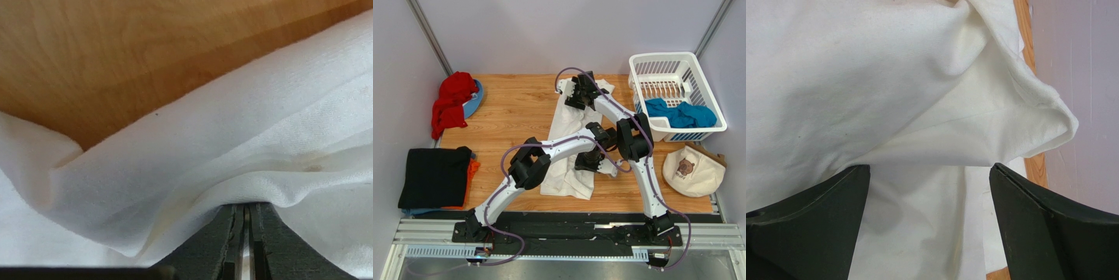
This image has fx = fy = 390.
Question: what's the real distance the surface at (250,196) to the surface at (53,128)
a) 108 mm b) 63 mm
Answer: b

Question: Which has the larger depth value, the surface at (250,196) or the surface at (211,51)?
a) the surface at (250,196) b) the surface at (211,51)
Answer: a

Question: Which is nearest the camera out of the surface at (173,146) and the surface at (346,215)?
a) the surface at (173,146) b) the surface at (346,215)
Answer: a

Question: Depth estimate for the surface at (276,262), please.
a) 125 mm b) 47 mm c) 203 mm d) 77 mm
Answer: d

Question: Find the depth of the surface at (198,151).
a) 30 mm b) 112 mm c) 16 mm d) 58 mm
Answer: b

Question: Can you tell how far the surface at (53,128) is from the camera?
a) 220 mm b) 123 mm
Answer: b

